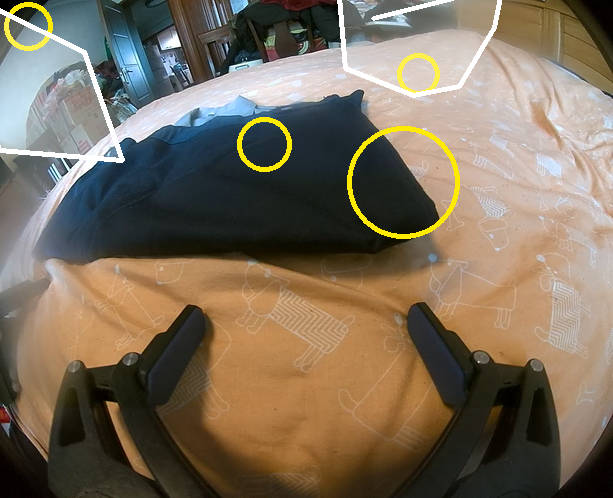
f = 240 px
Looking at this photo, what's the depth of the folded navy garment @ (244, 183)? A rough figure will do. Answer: 15 cm
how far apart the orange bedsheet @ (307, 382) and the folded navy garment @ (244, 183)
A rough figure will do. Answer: 12 cm
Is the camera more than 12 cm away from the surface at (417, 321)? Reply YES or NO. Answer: NO
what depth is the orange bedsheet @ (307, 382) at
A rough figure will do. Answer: 9 cm
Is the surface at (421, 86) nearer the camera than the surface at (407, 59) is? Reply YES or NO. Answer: YES
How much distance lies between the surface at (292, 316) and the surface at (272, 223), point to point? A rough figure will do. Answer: 5 cm
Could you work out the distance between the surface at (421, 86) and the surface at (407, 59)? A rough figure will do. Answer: 23 cm
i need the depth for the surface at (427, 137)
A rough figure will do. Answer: 21 cm
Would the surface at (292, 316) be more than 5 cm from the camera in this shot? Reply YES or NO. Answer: YES
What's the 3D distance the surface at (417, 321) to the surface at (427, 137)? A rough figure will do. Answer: 21 cm
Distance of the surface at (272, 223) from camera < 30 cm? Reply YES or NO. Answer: YES
